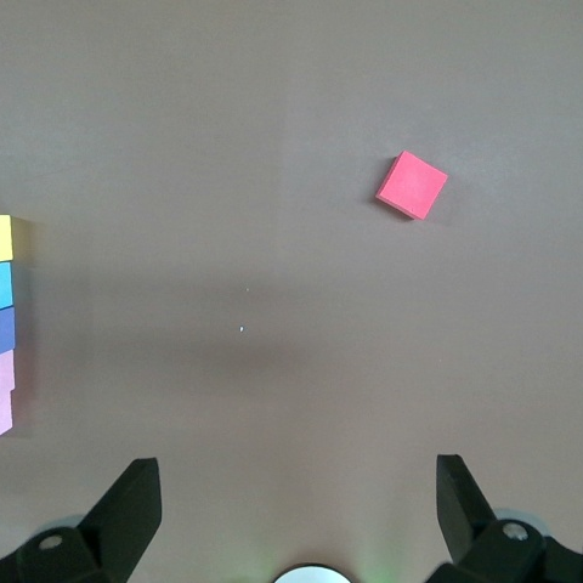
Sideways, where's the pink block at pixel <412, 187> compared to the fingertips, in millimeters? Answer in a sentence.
Measured sideways from the fingers, the position of the pink block at pixel <412, 187> is 112mm to the right.
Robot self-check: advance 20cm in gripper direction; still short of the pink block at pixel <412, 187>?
Yes
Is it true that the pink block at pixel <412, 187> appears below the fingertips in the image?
No.
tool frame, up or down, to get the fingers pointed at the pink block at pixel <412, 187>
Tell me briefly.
Move the gripper up.
